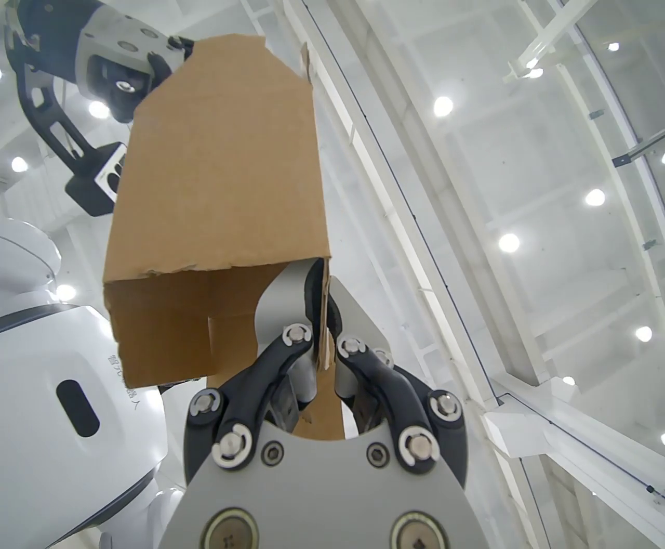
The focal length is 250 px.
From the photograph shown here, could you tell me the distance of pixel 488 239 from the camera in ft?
13.017

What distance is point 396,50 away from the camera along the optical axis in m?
3.967

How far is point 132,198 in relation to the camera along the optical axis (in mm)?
109

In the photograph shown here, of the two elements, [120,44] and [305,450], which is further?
[120,44]

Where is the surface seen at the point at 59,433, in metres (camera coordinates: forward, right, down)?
(0.244, -0.289, 0.167)

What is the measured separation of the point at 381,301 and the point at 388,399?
5033 millimetres

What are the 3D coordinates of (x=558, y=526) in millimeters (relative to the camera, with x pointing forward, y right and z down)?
(4030, 4516, 4728)

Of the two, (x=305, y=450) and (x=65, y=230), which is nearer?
(x=305, y=450)

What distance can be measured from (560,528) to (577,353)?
12.289 feet

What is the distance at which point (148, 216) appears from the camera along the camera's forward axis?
0.107 m

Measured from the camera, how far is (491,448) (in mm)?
4535

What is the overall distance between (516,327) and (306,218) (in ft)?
16.393

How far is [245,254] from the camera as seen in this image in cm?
10.4

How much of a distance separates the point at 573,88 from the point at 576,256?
2.228m

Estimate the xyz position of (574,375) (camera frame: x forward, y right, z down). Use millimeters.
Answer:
(3580, 3904, 1458)

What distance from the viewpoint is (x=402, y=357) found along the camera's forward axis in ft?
16.213

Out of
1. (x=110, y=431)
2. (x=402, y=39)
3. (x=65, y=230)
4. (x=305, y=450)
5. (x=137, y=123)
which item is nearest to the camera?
(x=305, y=450)

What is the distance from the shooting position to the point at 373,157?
456.6 centimetres

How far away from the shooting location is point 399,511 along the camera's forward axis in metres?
0.051

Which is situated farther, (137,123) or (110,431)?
(110,431)

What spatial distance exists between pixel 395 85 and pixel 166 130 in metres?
5.633

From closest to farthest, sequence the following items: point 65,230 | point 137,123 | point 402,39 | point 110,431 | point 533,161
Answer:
point 137,123, point 110,431, point 533,161, point 402,39, point 65,230

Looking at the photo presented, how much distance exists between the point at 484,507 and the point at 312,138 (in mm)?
7065
